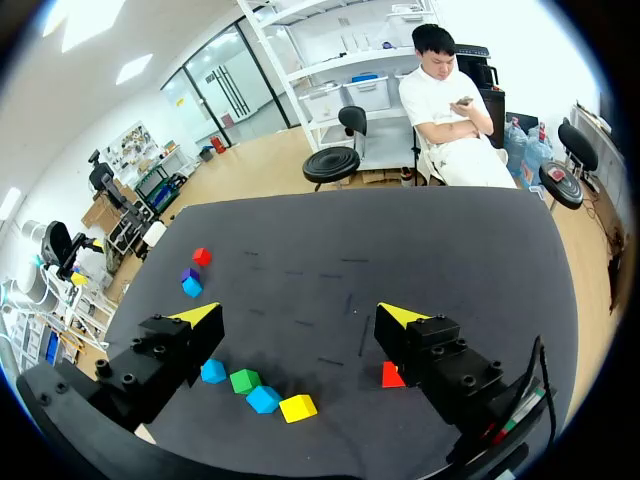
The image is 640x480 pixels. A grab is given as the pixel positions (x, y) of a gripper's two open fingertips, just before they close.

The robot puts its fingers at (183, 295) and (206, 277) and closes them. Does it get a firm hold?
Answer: Yes

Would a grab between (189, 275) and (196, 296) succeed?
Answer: Yes

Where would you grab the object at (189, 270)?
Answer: [[195, 269], [197, 296]]

